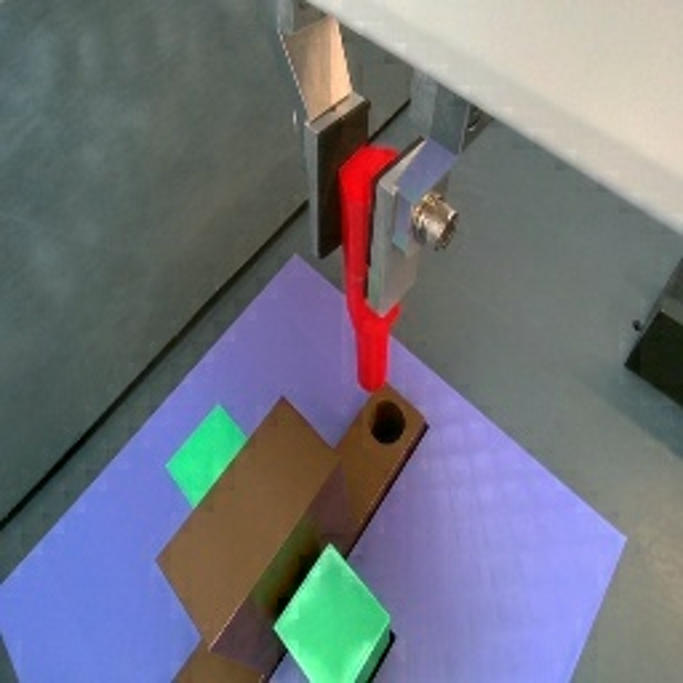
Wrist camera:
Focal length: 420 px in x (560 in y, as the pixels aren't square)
(1) Tell me the distance between the camera and point [134, 361]. Use centimetres.
Solution: 32.8cm.
(2) From this vantage point, how far off is point [236, 110] (centimetres)?
Solution: 35.9cm.
(3) Distance from point [140, 148] to point [134, 361] (centimetres)?
Solution: 12.6cm.
(4) quick q: point [545, 393] under 60cm from the cam?
Solution: Yep.
(5) What distance is point [92, 276] from the camera at (centimetres)?
Solution: 31.2cm.
(6) What depth does the camera see point [140, 148] at (centimetres)?
Solution: 32.4cm.
(7) Is it more than 10cm from the camera to point [444, 625]?
Solution: Yep.
